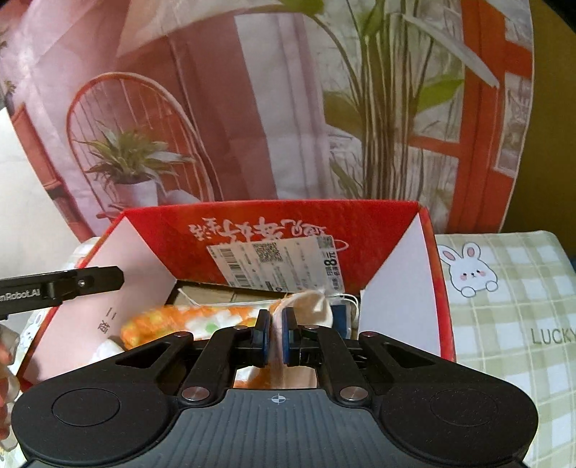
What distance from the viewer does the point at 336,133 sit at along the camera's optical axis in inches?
13.32

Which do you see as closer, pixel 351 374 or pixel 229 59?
pixel 351 374

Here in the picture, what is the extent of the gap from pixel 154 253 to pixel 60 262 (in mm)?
968

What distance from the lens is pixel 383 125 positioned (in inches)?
11.96

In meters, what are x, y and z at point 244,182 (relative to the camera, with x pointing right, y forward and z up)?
(-0.051, 0.449, 0.117)

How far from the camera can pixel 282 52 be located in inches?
10.75

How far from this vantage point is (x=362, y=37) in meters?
0.23

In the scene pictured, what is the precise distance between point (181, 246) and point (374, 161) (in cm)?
28.0

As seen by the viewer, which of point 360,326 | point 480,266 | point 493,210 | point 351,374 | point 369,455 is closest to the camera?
point 369,455

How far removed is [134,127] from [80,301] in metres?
0.36

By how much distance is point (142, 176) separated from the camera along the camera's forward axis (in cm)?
50.7

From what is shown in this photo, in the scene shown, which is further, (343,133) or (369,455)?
(343,133)

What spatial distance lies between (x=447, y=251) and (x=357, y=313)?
0.17m

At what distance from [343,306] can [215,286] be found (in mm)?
158

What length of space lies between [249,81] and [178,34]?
137mm

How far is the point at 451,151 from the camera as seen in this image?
28.7cm

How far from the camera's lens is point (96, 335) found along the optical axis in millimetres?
221

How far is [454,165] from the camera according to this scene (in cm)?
29.8

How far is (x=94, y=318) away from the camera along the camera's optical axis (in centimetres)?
22.4

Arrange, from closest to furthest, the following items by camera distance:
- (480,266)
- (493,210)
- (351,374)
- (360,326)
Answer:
(351,374) < (360,326) < (480,266) < (493,210)

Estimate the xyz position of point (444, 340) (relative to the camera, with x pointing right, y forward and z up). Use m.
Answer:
(0.086, 0.111, -0.045)

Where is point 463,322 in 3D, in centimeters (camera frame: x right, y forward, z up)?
(20.1, 22.8, -7.6)

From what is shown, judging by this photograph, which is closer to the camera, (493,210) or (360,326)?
(360,326)
